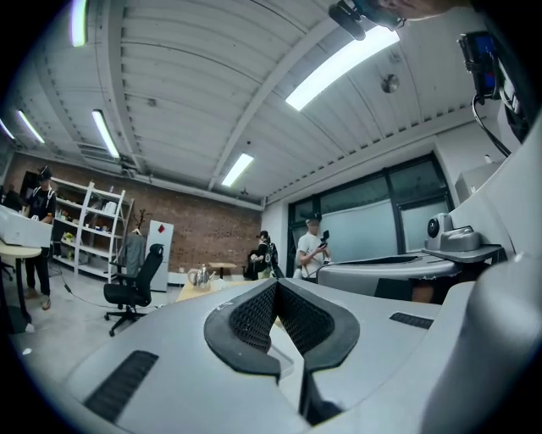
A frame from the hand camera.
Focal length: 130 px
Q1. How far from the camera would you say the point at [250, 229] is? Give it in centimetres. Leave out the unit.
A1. 412.6

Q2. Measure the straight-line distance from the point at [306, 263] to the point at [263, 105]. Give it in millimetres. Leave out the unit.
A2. 2082

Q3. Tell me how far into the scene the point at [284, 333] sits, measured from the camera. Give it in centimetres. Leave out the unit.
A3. 49.9

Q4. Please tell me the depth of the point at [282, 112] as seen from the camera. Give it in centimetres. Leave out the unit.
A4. 142.4

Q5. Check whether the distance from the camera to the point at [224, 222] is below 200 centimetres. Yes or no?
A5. no

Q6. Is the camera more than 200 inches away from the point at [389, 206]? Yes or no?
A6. no

